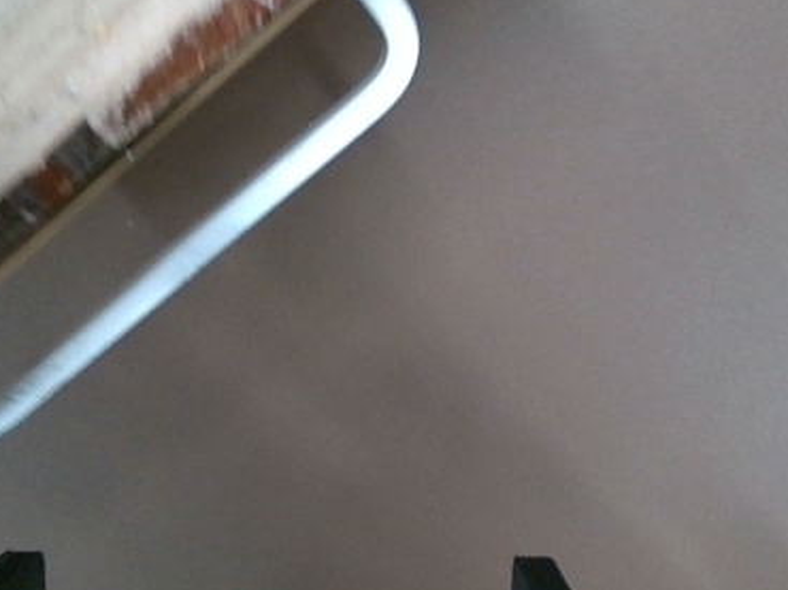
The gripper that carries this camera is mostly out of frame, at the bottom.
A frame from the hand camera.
The distance from the fingertips to the handle near [222, 235] is 8.4 cm.
